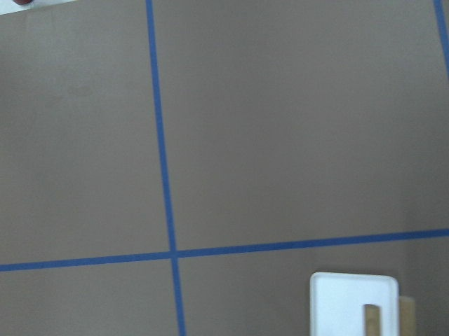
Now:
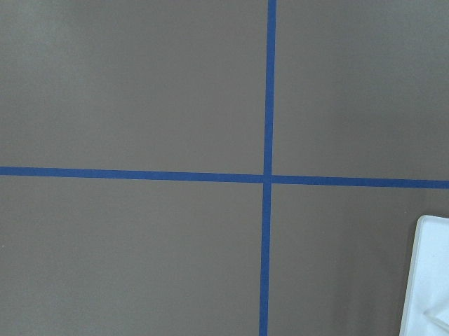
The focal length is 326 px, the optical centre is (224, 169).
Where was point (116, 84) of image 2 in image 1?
[48, 191]
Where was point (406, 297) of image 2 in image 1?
out of view
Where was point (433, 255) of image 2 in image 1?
[331, 309]
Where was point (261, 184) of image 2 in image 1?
[169, 260]
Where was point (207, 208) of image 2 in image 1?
[128, 285]
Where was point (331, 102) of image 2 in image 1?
[220, 181]
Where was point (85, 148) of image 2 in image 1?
[31, 246]
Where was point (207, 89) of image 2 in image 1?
[117, 185]
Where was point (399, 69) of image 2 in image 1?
[277, 143]
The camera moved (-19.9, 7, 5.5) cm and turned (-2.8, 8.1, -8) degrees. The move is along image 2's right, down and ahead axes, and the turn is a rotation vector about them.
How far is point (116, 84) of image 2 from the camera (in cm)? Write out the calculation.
In image 1: (48, 191)
Lens distortion: small
With the camera's turn undone = (48, 191) rotated by (2.8, -8.1, 8) degrees = (-17, 146)
Parallax in x = -17 - 116 = -133 px
Pixels from centre = -17 - 224 = -241 px
Depth = (focal length × move right - pixels from centre × move ahead) / parallax = (326 × (-19.9) - (-241) × 5.5) / (-133) = (-6487.4 - (-1325.5)) / (-133) = -5161.9 / (-133) = 38.8 cm
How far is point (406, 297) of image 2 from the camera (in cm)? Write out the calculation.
In image 1: out of view, so can't triangulate
Estimated depth ≈ 38.8 cm
